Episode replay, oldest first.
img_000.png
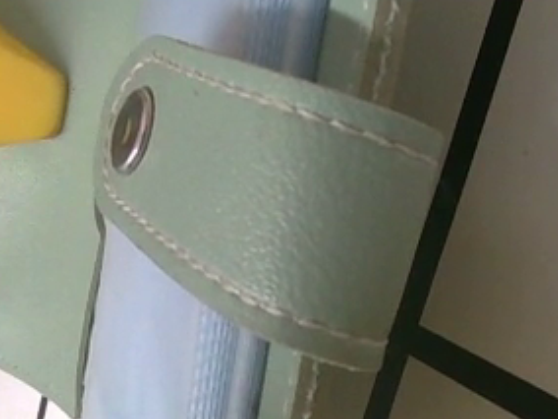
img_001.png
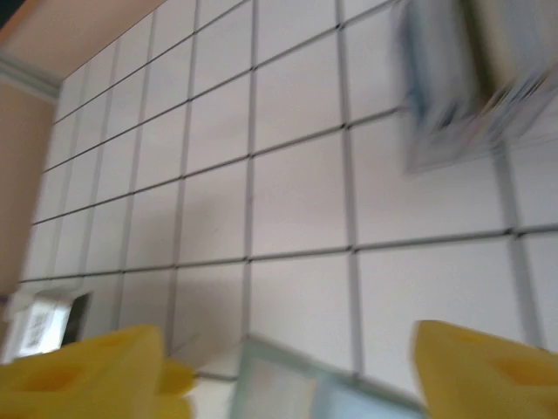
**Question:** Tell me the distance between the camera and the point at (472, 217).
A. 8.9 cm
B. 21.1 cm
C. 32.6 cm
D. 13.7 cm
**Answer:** B. 21.1 cm

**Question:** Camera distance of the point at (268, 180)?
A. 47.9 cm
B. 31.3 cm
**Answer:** B. 31.3 cm

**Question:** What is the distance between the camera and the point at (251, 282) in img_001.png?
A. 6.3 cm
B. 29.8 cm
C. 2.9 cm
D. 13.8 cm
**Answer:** B. 29.8 cm

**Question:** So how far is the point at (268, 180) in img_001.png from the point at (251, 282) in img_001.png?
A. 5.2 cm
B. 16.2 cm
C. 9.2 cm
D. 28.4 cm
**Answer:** C. 9.2 cm

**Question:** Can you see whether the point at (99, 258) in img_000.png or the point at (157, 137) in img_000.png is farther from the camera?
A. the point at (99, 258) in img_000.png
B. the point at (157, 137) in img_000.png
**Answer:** A. the point at (99, 258) in img_000.png

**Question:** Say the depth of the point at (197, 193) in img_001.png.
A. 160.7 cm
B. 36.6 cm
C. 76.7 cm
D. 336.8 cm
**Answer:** B. 36.6 cm

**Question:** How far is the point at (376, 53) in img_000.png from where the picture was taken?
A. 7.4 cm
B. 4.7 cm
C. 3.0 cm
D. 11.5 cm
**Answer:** A. 7.4 cm

